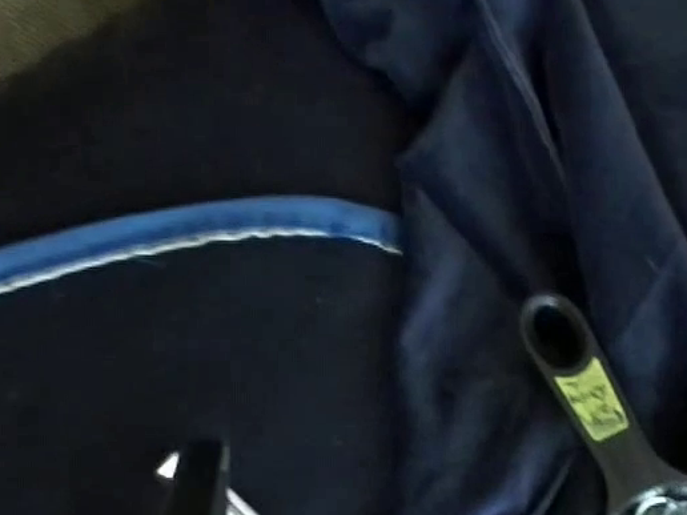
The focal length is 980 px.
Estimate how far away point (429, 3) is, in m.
0.37
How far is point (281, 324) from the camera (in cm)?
37.2
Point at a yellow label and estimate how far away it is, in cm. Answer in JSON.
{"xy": [587, 386], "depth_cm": 35.0}
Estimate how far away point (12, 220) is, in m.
0.39
